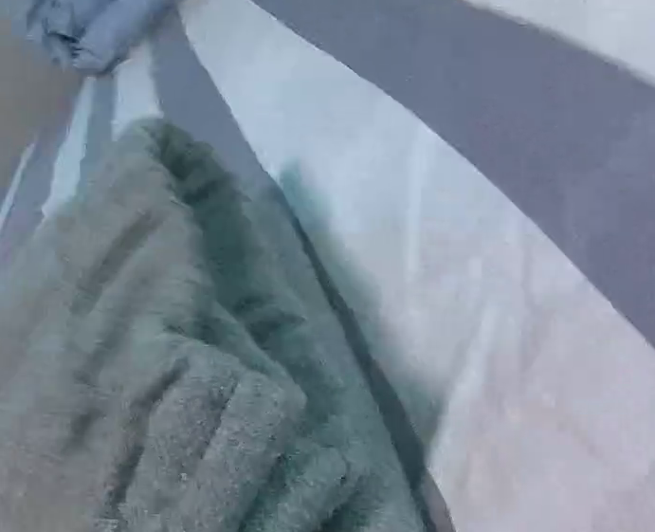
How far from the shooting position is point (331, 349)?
173mm

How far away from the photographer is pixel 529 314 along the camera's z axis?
15.2cm

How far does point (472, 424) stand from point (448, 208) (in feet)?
0.227

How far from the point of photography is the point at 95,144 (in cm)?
61.5

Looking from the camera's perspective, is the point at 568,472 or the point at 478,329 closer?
the point at 568,472

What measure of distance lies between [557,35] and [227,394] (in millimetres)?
153

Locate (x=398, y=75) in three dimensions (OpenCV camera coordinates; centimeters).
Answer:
(2.9, -7.3, 26.5)

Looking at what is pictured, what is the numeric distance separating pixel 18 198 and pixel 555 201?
0.815 metres

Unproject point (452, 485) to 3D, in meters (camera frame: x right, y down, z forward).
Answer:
(0.027, 0.044, 0.139)

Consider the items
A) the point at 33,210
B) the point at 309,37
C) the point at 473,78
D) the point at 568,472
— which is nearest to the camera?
the point at 568,472

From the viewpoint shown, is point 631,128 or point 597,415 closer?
point 597,415

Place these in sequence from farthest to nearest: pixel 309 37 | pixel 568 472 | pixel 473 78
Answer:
pixel 309 37, pixel 473 78, pixel 568 472

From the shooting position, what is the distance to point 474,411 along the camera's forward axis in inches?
5.81

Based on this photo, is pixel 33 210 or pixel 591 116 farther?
pixel 33 210

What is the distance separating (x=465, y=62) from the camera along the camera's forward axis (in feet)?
0.767

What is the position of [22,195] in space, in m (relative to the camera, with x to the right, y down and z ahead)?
(-0.370, -0.095, 0.813)

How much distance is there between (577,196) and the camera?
16.1 cm

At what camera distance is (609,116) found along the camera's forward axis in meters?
0.167

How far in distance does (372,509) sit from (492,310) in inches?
2.29

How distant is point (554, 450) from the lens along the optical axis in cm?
12.7

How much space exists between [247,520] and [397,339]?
7.4cm

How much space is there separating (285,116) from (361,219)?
0.385ft

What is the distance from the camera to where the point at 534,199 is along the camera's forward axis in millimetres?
171
